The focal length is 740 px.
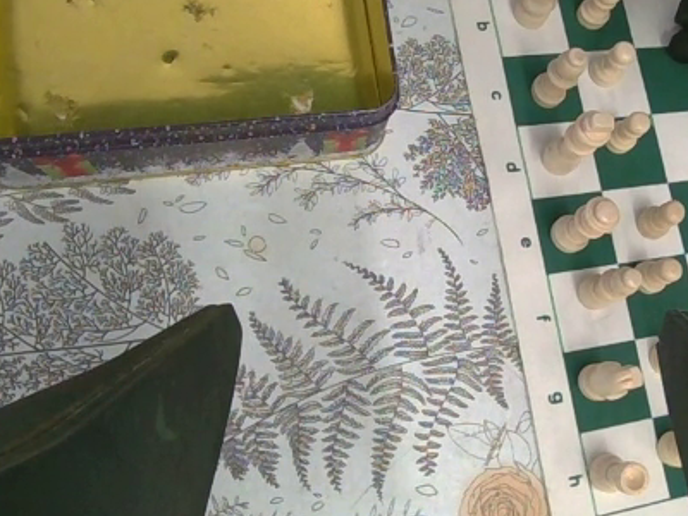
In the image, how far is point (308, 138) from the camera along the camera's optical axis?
1.014 feet

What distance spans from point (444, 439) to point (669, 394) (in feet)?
0.64

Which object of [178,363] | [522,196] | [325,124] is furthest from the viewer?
[522,196]

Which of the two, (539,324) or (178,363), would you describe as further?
(539,324)

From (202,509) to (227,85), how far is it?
24.1cm

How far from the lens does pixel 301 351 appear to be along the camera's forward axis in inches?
12.85

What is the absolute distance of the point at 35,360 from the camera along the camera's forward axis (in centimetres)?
31.9

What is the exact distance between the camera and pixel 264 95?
34.3 centimetres

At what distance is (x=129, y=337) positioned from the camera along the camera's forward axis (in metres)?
0.32

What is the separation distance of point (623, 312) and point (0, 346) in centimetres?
26.8

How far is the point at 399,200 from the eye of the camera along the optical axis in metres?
0.34

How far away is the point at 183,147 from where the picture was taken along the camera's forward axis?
301mm

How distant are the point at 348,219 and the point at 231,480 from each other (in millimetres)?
120

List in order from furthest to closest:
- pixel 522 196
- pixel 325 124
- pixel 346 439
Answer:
1. pixel 522 196
2. pixel 346 439
3. pixel 325 124

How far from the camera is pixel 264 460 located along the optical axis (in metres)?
0.32

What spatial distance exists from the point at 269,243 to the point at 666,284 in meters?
0.18

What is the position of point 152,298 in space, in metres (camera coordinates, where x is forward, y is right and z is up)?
(0.327, -0.078, -0.017)

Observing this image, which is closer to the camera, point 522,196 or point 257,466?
point 257,466

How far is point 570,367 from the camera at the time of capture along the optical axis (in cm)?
33.1

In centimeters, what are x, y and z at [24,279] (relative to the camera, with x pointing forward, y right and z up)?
(32.5, -12.8, -0.8)

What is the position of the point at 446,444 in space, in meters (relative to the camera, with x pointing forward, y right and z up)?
(0.323, 0.045, -0.081)

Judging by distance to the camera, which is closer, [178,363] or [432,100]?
[178,363]

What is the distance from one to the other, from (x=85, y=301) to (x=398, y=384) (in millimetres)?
134
